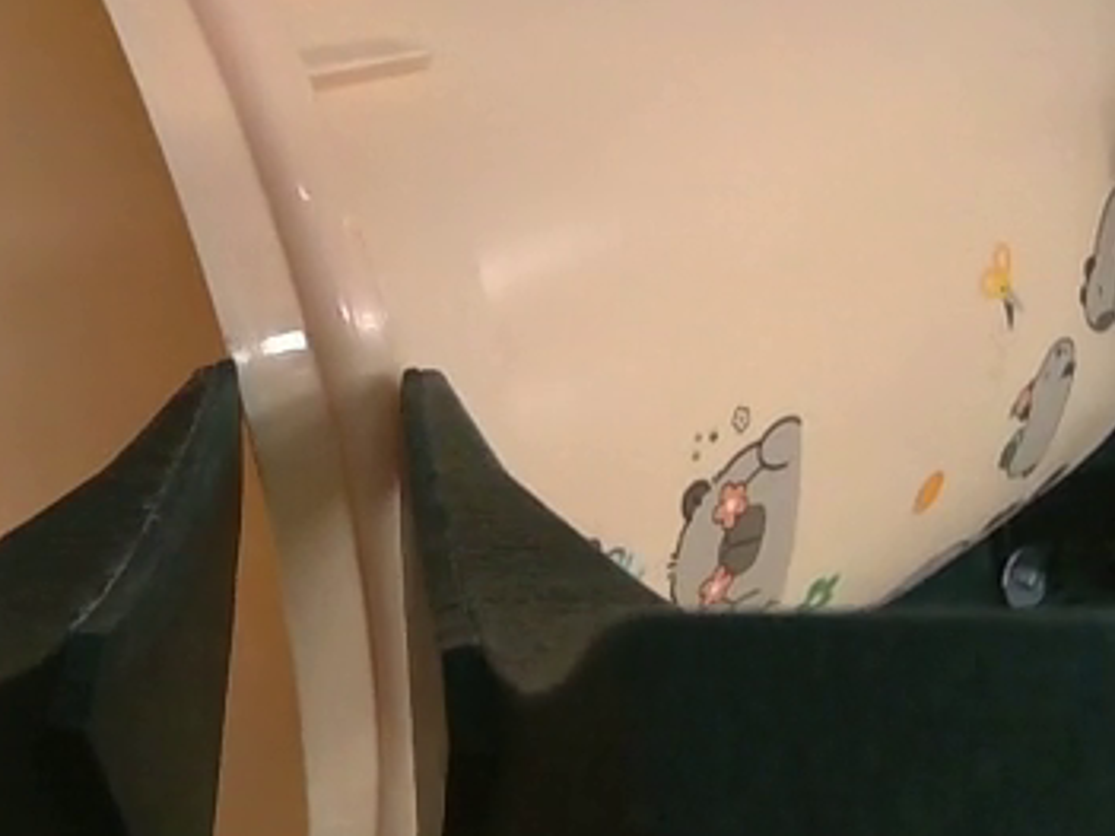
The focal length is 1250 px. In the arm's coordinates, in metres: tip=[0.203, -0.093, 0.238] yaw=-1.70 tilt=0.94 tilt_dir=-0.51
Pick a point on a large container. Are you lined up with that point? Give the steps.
Large container: pixel (700, 109)
Spot straight below the gripper: (319, 395)
Offset right in the image: about 0.061 m
Offset up in the image: about 0.036 m
Image right, in the arm's axes = (cos(yaw), sin(yaw)) = (cos(-1.70), sin(-1.70)) = (-0.129, -0.992)
Image up, in the arm's axes = (-sin(yaw), cos(yaw)) = (0.992, -0.129)
Move = offset right * image right + offset up * image up = 0.061 * (-0.129, -0.992) + 0.036 * (0.992, -0.129) = (0.028, -0.065) m
Goal = tip + move = (0.203, -0.093) + (0.028, -0.065) = (0.231, -0.158) m
Distance to move = sqrt(0.028^2 + (-0.065)^2) = 0.071 m
Lined up (within 0.02 m)? 0.071 >= 0.02, so no
